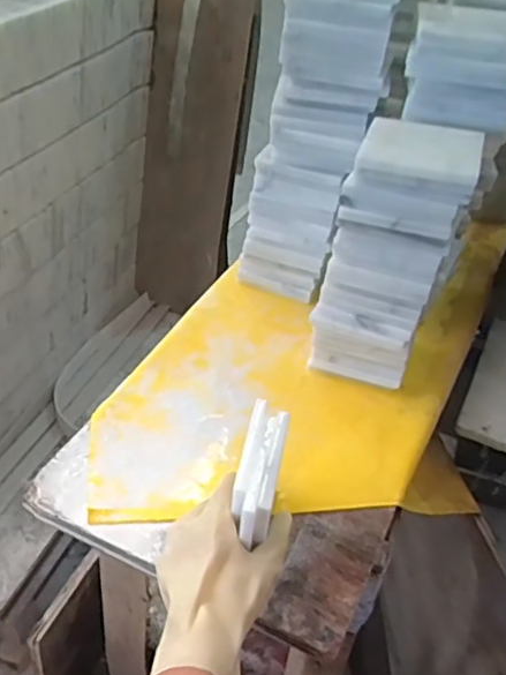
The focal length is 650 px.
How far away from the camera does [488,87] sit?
620 millimetres

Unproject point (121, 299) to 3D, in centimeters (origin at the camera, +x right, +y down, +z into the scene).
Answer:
(-33.3, -9.3, 165.1)

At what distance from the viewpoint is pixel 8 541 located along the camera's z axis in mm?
1112

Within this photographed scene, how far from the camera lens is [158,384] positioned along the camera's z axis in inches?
27.35

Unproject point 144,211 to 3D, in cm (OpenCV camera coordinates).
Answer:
(-26.4, -29.9, 161.4)

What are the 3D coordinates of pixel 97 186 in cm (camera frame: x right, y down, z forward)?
(-32.5, -31.0, 138.8)

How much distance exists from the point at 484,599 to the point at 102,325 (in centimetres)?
108.3

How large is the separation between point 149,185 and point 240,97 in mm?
292

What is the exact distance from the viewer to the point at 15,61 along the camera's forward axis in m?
1.052

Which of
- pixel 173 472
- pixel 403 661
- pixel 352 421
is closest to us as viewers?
pixel 173 472

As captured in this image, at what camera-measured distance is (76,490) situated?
566mm

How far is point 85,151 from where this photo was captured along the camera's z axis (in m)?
1.303

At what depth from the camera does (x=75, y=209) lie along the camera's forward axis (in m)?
1.333

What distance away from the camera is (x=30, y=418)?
135.6cm

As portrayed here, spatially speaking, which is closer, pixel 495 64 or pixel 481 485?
pixel 495 64

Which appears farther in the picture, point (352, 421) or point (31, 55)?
point (31, 55)

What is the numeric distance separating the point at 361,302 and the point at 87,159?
0.844 meters

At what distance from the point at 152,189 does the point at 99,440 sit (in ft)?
3.472

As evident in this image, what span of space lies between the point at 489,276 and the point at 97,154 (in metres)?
0.812

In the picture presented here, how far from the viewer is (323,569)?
20.98 inches

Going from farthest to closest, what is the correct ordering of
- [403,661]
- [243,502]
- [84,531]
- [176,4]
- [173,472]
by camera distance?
[176,4] → [403,661] → [173,472] → [84,531] → [243,502]

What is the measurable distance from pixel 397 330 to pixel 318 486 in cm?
17.2

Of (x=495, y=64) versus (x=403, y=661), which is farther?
(x=403, y=661)
